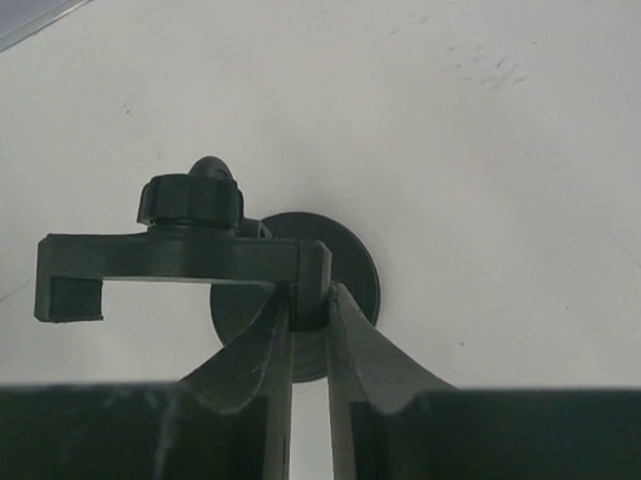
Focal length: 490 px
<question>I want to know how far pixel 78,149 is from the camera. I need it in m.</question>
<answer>That's 0.38 m.</answer>
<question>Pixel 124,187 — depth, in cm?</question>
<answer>The camera is 37 cm from pixel 124,187.</answer>
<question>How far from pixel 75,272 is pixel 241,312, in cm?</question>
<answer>I get 20 cm.</answer>
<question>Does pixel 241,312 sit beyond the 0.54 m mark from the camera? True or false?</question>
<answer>False.</answer>
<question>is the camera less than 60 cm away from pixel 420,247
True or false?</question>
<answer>True.</answer>
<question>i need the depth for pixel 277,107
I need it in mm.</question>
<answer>It's roughly 379 mm from the lens.</answer>
